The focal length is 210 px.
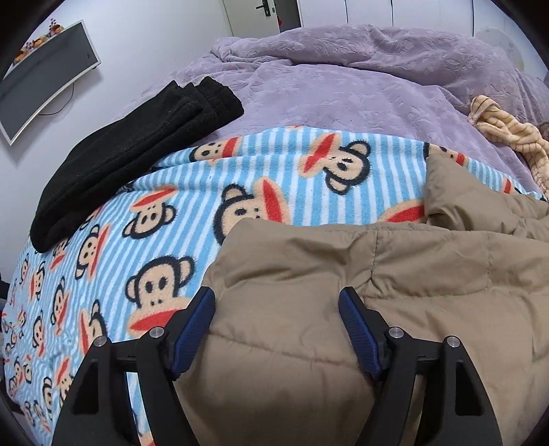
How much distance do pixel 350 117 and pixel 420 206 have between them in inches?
6.99

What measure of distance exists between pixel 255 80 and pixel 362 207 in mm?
389

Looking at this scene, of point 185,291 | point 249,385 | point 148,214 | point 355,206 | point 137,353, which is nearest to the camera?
point 137,353

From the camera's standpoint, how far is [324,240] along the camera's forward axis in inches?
4.65

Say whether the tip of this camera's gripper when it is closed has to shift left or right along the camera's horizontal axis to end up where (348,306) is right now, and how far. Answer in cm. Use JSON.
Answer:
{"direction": "right", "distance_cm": 3.5}

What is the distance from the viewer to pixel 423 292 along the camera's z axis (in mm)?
97

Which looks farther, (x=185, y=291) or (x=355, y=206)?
(x=355, y=206)

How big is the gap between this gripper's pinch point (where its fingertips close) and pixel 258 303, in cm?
2.2

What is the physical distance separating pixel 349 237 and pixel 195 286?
125 mm

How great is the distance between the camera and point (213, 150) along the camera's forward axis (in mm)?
240

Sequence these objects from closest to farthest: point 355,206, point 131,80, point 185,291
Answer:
1. point 185,291
2. point 355,206
3. point 131,80

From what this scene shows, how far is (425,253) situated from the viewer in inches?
3.95

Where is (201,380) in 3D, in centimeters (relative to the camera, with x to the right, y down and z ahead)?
(-3.9, 7.6, 8.6)

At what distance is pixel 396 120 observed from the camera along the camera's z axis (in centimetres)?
25.4

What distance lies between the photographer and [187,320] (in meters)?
0.08

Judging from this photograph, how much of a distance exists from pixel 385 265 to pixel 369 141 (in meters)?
0.17

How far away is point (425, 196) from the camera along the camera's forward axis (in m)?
0.16

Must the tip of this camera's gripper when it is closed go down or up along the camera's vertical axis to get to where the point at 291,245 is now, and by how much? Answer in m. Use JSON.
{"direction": "up", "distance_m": 0.029}

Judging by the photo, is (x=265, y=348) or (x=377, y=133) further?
(x=377, y=133)

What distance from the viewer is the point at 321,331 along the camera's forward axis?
0.316ft

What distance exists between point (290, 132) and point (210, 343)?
0.23 metres

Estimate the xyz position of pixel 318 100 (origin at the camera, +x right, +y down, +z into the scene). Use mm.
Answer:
(71, -225, 300)

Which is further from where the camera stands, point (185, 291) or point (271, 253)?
point (185, 291)

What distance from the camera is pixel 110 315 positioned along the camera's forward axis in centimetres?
15.0

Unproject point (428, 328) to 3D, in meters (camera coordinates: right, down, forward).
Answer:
(0.084, 0.052, 0.086)

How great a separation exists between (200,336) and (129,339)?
0.386 ft

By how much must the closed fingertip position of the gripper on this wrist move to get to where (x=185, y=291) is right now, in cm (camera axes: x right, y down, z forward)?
(-7.5, 1.2, 3.0)
